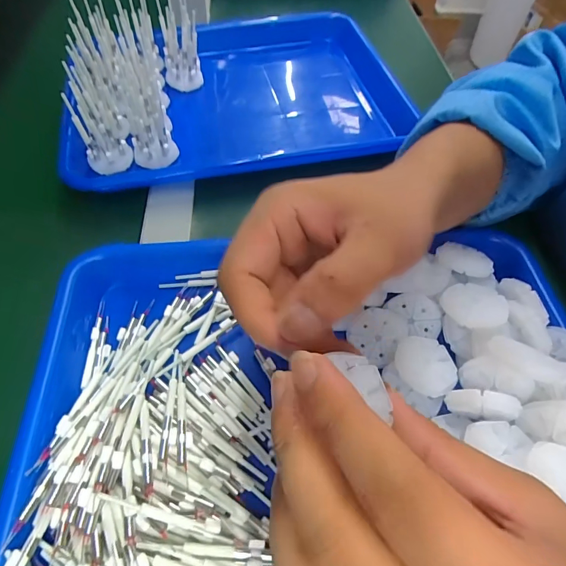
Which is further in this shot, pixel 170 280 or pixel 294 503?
pixel 170 280

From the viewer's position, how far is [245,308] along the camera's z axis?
167 mm

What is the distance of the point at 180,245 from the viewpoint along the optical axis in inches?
11.12

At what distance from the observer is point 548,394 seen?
0.228 meters

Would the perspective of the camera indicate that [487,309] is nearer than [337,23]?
Yes

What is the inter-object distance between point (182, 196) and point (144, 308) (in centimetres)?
11.6

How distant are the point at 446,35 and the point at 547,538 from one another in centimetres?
139.2

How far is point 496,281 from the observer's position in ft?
0.891

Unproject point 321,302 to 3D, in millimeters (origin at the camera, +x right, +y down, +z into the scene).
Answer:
(15, 7, 156)

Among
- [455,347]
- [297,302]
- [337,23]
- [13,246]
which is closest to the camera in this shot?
[297,302]

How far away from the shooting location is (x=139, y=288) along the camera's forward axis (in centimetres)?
28.7

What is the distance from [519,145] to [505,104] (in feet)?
0.095

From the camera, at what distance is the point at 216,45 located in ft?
1.509

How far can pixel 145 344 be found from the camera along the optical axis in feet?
0.852

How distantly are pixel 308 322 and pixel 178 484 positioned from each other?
121 mm

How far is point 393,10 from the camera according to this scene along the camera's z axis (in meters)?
0.757

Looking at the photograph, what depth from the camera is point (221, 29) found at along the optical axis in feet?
1.496

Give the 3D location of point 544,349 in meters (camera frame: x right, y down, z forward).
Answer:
(0.157, 0.040, 0.240)

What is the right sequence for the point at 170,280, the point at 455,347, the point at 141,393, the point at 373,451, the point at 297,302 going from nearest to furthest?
the point at 373,451 → the point at 297,302 → the point at 141,393 → the point at 455,347 → the point at 170,280

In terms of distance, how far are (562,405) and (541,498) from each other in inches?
3.90

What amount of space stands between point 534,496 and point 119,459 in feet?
0.604

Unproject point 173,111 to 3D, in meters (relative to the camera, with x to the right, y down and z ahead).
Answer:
(-0.112, -0.175, 0.396)

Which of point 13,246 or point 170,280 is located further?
point 13,246
